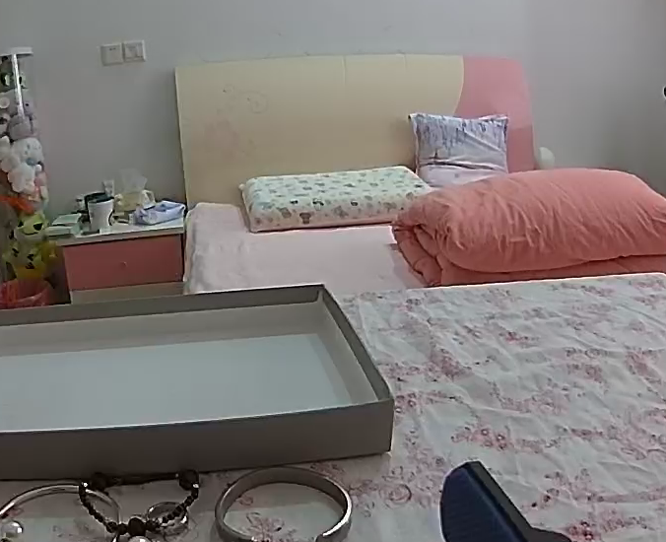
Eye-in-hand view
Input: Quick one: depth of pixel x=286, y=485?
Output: 0.31 m.
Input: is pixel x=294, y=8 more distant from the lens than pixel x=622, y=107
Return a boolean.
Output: False
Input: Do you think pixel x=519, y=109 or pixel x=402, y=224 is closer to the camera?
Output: Pixel x=402, y=224.
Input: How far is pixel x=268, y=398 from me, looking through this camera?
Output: 0.40 m.
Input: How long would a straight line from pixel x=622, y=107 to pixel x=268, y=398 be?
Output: 2.87 m.
